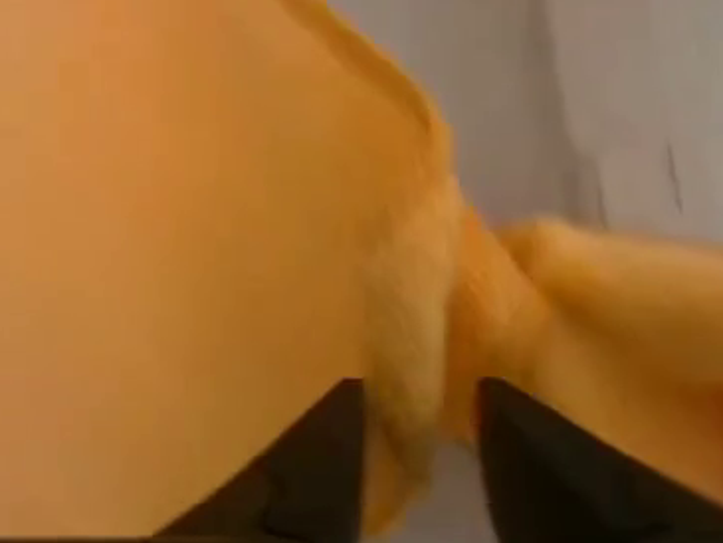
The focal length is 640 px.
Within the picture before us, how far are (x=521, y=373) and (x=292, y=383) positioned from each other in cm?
4.2

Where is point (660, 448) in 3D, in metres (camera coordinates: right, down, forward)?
(0.050, 0.030, 0.105)

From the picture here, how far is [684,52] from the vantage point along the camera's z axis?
0.14 metres

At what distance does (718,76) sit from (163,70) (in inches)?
4.73

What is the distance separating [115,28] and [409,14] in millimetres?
61

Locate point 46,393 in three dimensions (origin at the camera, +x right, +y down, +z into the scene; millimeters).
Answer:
(-58, 23, 119)

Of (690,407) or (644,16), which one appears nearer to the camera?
(690,407)

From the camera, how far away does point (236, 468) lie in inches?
4.63

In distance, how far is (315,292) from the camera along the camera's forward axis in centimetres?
12.4

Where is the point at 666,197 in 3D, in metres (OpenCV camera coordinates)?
(0.065, -0.016, 0.136)

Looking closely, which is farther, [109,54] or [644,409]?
[109,54]

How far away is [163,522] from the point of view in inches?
4.58

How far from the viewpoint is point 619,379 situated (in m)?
0.11

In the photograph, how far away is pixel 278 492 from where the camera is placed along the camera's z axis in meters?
0.07

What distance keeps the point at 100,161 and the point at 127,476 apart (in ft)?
0.20

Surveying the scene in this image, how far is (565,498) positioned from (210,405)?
0.07 meters

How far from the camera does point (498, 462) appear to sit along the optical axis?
0.302ft

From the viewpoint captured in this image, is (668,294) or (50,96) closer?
(668,294)

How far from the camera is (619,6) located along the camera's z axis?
144 millimetres

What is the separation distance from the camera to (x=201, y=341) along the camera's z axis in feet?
0.40

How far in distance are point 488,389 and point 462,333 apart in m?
0.01
